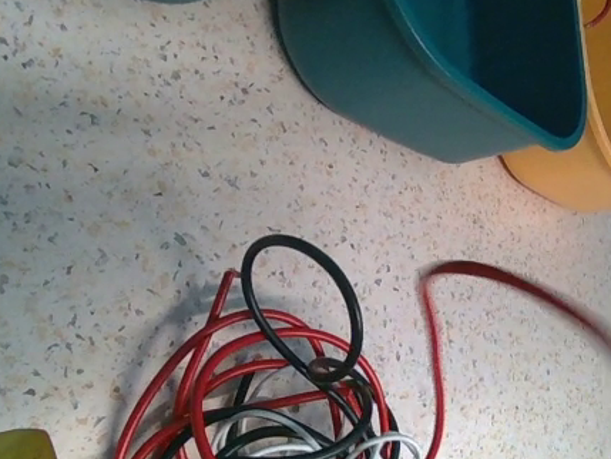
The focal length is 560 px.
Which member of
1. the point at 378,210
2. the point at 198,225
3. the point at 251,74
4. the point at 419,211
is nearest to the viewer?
the point at 198,225

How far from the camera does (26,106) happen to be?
0.16m

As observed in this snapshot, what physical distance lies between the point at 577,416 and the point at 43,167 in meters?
0.34

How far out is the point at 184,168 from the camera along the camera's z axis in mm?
190

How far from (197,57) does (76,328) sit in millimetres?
105

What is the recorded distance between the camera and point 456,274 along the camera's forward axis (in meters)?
0.29

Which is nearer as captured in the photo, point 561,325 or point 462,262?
point 462,262

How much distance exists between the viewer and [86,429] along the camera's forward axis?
0.15 meters

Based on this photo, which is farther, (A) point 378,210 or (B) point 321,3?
(A) point 378,210

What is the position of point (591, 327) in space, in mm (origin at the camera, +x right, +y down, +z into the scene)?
(207, 70, 389)

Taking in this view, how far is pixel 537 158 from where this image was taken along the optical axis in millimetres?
318

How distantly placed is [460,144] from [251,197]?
10.4 centimetres

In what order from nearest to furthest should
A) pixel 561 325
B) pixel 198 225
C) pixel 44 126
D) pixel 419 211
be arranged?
pixel 44 126
pixel 198 225
pixel 419 211
pixel 561 325

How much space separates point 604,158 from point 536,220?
0.08 meters

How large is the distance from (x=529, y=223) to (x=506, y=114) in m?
0.16

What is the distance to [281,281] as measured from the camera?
0.21 m

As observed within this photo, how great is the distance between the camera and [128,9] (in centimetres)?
18.9

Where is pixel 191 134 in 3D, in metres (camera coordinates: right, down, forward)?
(-0.039, -0.032, 0.195)

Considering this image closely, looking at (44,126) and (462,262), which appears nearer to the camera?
(44,126)

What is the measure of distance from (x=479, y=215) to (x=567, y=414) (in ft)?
0.47

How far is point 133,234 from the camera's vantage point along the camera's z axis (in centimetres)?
17.3

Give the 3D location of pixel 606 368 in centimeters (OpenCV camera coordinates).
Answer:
(22.0, 10.2, 39.2)

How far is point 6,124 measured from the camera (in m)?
0.15
